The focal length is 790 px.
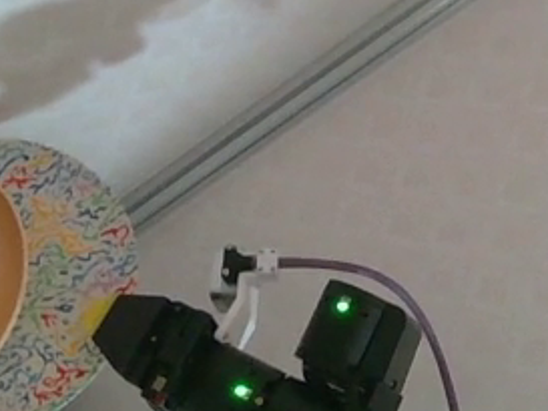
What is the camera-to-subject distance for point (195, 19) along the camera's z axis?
0.684 m

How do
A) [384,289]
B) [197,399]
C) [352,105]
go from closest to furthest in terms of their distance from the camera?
[197,399] < [384,289] < [352,105]

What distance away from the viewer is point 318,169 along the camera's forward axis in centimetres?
84.0

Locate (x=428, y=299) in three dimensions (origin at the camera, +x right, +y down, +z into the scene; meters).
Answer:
(0.148, 0.090, 0.765)

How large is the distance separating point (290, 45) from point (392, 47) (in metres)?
0.113

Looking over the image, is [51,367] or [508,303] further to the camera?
[508,303]

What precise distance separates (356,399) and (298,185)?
381 mm

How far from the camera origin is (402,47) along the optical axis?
830 mm

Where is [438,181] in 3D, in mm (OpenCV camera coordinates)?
(164, -25, 789)

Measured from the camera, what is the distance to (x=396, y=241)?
791 millimetres

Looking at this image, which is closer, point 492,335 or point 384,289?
point 492,335

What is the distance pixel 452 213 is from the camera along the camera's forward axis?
77.6 centimetres

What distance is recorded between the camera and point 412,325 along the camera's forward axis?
1.714 ft

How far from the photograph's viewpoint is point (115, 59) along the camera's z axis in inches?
26.77

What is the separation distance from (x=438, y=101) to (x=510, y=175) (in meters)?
0.108

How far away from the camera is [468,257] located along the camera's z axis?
761 mm

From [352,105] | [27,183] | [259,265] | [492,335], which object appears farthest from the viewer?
[352,105]

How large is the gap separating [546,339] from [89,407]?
0.485 m

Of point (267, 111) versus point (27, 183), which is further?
point (267, 111)

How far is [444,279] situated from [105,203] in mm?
332

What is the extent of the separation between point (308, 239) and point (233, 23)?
0.243 meters

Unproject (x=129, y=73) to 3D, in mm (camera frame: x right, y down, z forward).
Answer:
(-131, -121, 706)

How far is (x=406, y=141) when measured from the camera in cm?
81.2
